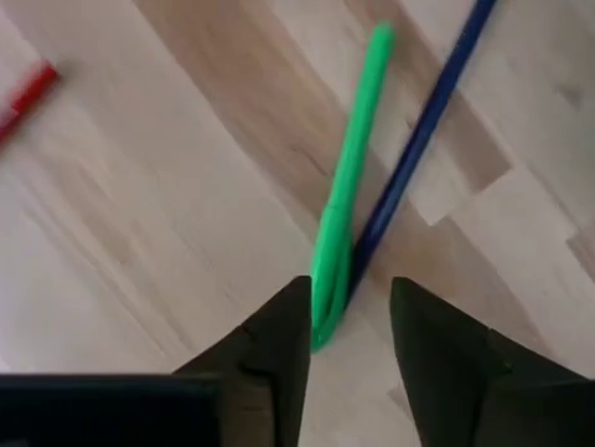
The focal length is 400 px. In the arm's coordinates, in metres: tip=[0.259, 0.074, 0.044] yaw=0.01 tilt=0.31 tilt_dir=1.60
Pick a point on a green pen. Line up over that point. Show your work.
Green pen: pixel (331, 266)
Going straight down, the gripper lands at: (347, 268)
Error right in the picture: about -0.006 m
Error up in the picture: about 0.001 m
Picture right, in the arm's axes = (cos(yaw), sin(yaw)) = (cos(0.01), sin(0.01)) = (1.000, 0.010)
Picture up, in the arm's axes = (-sin(yaw), cos(yaw)) = (-0.010, 1.000)
Move = error right * picture right + error up * picture up = -0.006 * (1.000, 0.010) + 0.001 * (-0.010, 1.000) = (-0.006, 0.001) m
New position = tip + move = (0.259, 0.074) + (-0.006, 0.001) = (0.253, 0.075) m
Length of the move = sqrt((-0.006)^2 + 0.001^2) = 0.006 m
Lined up before moving (within 0.02 m)? 0.006 < 0.02, so yes
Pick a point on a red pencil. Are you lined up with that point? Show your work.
Red pencil: pixel (25, 98)
Going straight down, the gripper lands at: (347, 268)
Error right in the picture: about -0.130 m
Error up in the picture: about 0.070 m
Picture right, in the arm's axes = (cos(yaw), sin(yaw)) = (cos(0.01), sin(0.01)) = (1.000, 0.010)
Picture up, in the arm's axes = (-sin(yaw), cos(yaw)) = (-0.010, 1.000)
Move = error right * picture right + error up * picture up = -0.130 * (1.000, 0.010) + 0.070 * (-0.010, 1.000) = (-0.131, 0.069) m
New position = tip + move = (0.259, 0.074) + (-0.131, 0.069) = (0.128, 0.143) m
Length of the move = sqrt((-0.131)^2 + 0.069^2) = 0.148 m
Lined up (within 0.02 m)? 0.148 >= 0.02, so no
